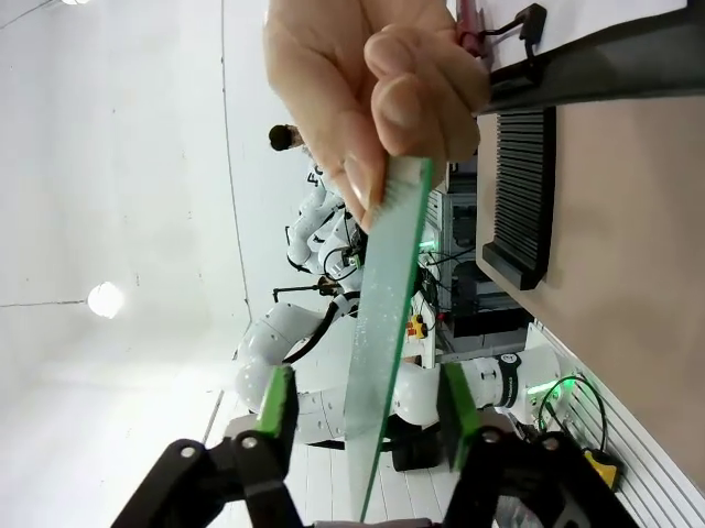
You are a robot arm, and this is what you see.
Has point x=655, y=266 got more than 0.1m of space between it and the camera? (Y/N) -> Y
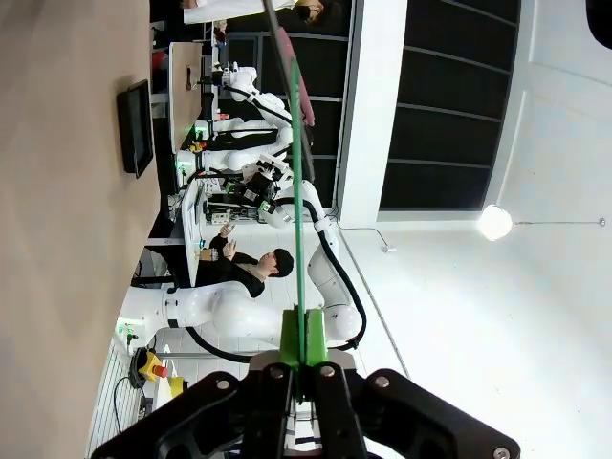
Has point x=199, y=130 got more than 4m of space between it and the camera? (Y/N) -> N
